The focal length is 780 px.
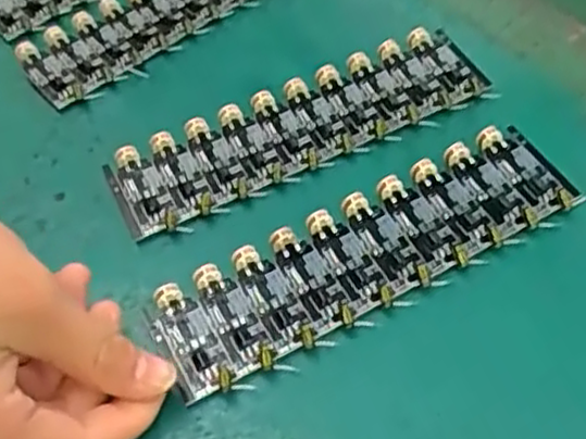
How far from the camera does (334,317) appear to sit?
273mm

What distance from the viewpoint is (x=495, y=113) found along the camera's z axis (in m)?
0.33

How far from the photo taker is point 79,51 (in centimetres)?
37.1

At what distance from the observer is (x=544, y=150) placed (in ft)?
1.02

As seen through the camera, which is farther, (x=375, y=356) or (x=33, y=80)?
(x=33, y=80)

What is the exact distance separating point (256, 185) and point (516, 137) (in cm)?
10.6

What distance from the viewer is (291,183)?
31.6cm

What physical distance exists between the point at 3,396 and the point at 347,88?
0.20 m

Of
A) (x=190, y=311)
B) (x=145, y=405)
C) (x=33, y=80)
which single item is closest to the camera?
(x=145, y=405)

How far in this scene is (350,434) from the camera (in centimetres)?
24.9

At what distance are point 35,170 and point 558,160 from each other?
0.707 ft

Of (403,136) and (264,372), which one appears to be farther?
(403,136)

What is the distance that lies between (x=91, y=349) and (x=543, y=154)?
18.7cm

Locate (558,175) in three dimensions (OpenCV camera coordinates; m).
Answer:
(0.102, -0.017, 0.303)

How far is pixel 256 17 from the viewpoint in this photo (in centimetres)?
38.8

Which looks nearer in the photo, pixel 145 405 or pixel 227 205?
pixel 145 405

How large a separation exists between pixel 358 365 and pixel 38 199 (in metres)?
0.15

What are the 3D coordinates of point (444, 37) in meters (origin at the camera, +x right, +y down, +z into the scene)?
(0.069, -0.083, 0.359)

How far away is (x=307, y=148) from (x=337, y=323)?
8.3 centimetres

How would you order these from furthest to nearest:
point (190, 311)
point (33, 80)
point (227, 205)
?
1. point (33, 80)
2. point (227, 205)
3. point (190, 311)

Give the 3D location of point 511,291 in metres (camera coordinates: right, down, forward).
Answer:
(0.077, 0.025, 0.277)

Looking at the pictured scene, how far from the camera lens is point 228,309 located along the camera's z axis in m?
0.28

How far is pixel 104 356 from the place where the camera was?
9.29 inches
